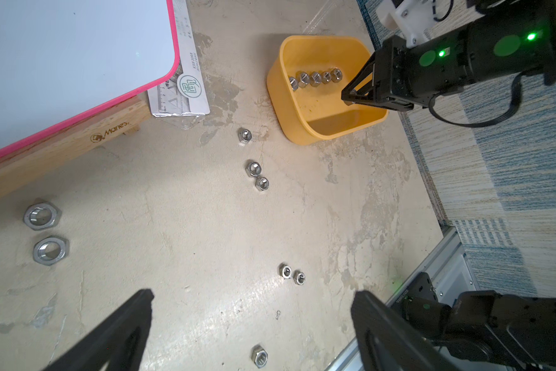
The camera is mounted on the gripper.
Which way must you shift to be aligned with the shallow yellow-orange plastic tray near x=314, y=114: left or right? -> Right, no doubt.
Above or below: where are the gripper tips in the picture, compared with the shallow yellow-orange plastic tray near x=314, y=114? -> In the picture, the gripper tips are below the shallow yellow-orange plastic tray near x=314, y=114.
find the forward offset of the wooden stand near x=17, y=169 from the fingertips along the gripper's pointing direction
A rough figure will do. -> About 9 cm.
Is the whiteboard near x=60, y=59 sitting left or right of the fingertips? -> My answer: left.
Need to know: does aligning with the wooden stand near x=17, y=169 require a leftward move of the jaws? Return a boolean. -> True
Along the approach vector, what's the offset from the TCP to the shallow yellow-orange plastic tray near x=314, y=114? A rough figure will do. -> Estimated 35 cm.
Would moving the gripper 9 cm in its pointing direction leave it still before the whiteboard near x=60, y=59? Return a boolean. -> True
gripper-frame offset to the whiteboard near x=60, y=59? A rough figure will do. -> It's 15 cm to the left, 9 cm up and 12 cm forward.
